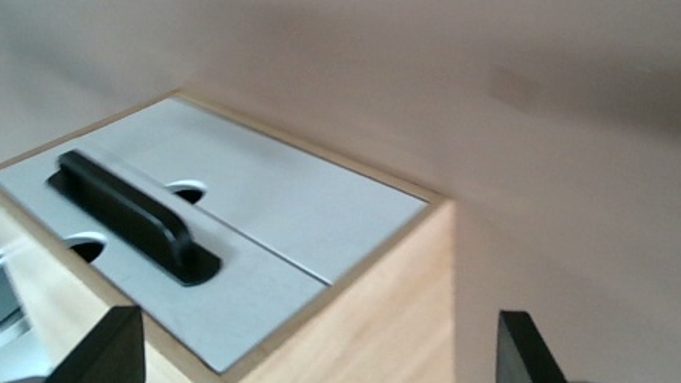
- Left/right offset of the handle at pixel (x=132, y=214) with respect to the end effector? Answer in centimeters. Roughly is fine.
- 14 centimeters left.
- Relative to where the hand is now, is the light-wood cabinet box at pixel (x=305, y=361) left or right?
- Left.
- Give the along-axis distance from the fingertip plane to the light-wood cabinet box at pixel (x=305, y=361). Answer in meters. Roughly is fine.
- 0.16 meters.
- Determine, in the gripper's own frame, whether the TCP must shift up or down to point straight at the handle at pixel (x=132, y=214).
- Down.
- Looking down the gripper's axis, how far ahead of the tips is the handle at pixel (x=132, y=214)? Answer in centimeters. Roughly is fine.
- 23 centimeters.
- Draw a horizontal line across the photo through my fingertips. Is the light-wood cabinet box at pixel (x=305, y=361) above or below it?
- Below.
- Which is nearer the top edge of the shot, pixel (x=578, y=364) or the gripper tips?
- The gripper tips.
